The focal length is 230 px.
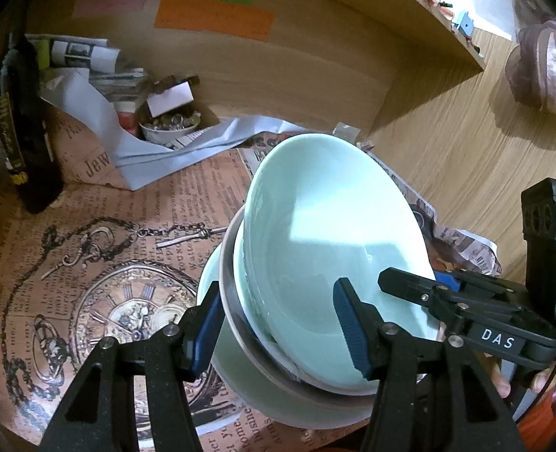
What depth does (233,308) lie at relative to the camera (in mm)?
96

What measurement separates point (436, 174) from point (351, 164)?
0.33 metres

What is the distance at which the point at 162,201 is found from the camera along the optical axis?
250 mm

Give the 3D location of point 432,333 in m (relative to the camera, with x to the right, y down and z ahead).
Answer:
(0.099, 0.069, 0.115)

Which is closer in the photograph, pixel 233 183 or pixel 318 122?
pixel 233 183

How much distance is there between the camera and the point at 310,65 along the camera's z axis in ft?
1.25

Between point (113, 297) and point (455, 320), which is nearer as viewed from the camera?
point (455, 320)

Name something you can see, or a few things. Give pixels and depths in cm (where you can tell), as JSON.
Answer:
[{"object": "metal-rimmed bowl", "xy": [244, 331], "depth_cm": 9.3}, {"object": "dark bottle", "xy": [19, 130]}, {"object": "pale green plate", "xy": [244, 373], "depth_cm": 12.0}]

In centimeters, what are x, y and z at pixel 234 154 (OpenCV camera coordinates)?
(-7.3, -11.9, 37.0)

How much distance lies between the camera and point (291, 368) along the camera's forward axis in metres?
0.09

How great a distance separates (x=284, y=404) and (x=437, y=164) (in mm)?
454

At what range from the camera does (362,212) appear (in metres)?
0.17

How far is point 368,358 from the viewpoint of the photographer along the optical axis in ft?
0.21

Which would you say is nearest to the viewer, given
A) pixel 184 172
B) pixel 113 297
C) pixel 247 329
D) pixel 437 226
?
pixel 247 329

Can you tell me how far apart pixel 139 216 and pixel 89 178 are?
9.5 centimetres

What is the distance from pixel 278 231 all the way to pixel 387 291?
0.289 ft

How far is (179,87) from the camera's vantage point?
290mm

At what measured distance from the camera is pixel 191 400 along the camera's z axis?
0.12 metres
